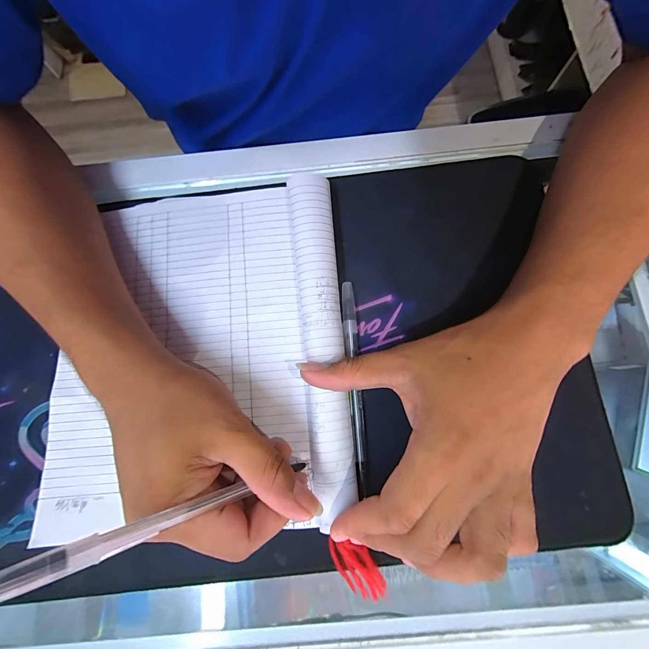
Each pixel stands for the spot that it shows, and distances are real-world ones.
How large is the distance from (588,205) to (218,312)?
0.253 metres

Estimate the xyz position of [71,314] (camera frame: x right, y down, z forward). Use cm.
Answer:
(-14.6, -0.6, 18.0)

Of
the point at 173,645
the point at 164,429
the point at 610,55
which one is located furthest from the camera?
the point at 610,55

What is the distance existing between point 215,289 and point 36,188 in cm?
12.8

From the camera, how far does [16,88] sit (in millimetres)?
216

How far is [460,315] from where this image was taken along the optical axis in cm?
24.1

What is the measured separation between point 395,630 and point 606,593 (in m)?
0.320

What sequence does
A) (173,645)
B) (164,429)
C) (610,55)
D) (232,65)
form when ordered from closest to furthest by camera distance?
(164,429), (232,65), (173,645), (610,55)

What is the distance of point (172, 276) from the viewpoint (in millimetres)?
245

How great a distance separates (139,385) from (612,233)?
0.937 feet

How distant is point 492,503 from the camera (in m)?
0.159

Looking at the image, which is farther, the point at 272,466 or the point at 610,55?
the point at 610,55

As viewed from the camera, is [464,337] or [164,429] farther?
[464,337]

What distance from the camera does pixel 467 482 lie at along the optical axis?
158 mm

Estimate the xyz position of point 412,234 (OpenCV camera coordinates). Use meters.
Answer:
(0.073, -0.074, 0.259)

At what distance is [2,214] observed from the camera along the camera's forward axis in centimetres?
19.2

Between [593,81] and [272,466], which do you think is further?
[593,81]

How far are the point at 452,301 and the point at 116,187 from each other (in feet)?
1.002

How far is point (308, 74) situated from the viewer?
204mm

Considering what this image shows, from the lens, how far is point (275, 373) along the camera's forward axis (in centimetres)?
22.7

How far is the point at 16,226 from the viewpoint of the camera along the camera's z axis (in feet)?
0.630

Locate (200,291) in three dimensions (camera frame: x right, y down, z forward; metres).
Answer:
(-0.096, -0.025, 0.241)

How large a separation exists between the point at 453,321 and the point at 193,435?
0.635 feet
